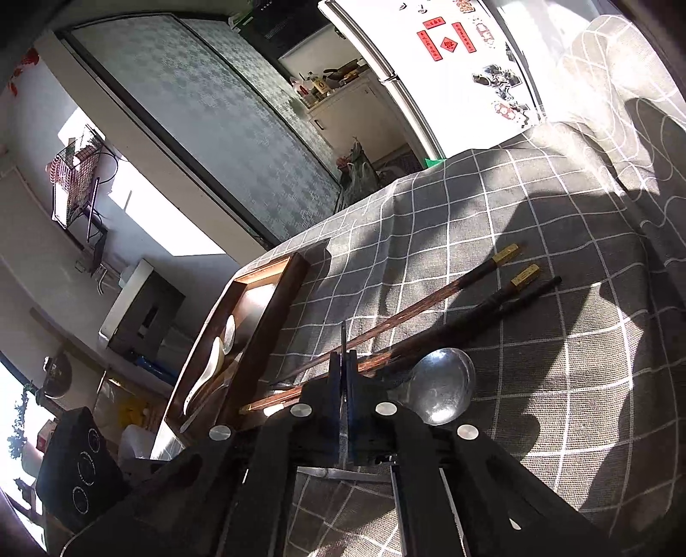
1. From where this photo was taken, how far away is the surface at column 142, row 425?
(a) 175.7 cm (b) 44.6 cm (c) 88.5 cm (d) 22.5 cm
c
2. What distance is there between the surface at column 281, row 210 and the surface at column 519, row 159?
(a) 169.3 cm (b) 105.2 cm
b
3. What depth does the camera see the surface at column 519, row 159 at?
(a) 35.9 cm (b) 20.5 cm
b
4. distance from the surface at column 172, row 303 to the surface at column 253, row 288?
(a) 27.7 cm (b) 77.3 cm (c) 16.6 cm (d) 46.3 cm
b
5. So how far away from us is the surface at column 296, row 510 in this picture?
(a) 13.6 cm (b) 44.5 cm (c) 20.2 cm (d) 30.0 cm
a
6. Could you estimate how far the surface at column 253, row 288 is from the camera?
(a) 15.9 cm (b) 39.3 cm (c) 10.1 cm (d) 25.0 cm
b
7. Give me the depth of the surface at column 172, row 303.
(a) 92.2 cm (b) 46.0 cm
a
